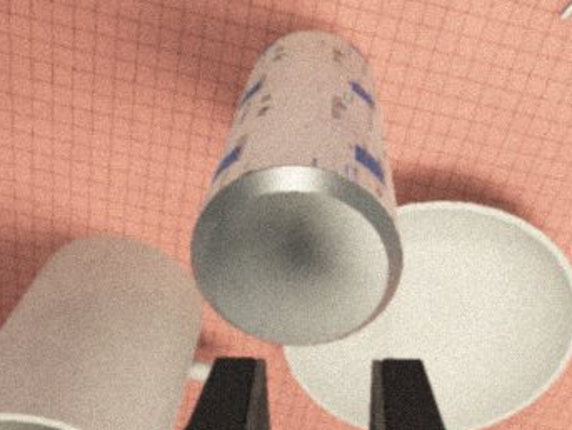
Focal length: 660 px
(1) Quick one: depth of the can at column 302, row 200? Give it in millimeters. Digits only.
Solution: 151
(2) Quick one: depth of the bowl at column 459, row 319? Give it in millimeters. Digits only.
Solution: 323
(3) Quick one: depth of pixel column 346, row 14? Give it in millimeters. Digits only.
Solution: 262
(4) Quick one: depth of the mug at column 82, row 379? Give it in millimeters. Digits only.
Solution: 236
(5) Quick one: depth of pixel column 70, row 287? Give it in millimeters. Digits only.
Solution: 280
